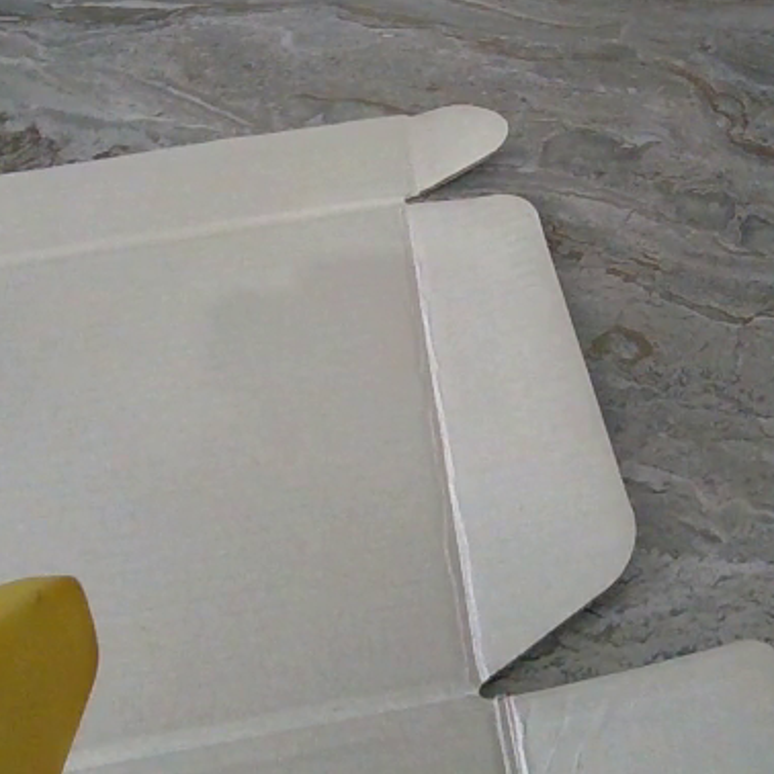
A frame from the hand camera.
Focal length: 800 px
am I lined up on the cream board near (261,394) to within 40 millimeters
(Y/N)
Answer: N.
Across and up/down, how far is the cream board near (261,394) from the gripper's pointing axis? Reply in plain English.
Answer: The sideways and vertical offset from the gripper's axis to the cream board near (261,394) is 54 millimeters left and 32 millimeters down.
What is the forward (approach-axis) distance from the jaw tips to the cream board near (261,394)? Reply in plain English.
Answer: In the gripper's forward direction, the gap from the tips to the cream board near (261,394) measures 102 millimeters.
